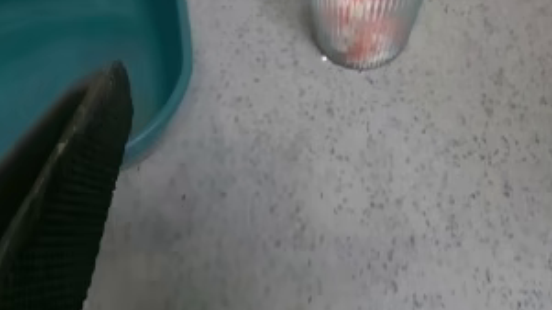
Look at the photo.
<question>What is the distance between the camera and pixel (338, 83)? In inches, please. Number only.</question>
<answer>16.3</answer>
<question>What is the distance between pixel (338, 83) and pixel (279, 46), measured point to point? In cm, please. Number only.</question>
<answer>5.2</answer>
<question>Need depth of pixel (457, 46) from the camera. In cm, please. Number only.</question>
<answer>42.1</answer>
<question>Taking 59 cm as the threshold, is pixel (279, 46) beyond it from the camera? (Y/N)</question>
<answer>N</answer>
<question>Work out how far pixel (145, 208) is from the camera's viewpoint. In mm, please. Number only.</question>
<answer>383</answer>
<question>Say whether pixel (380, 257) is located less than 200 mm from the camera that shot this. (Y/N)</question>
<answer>N</answer>
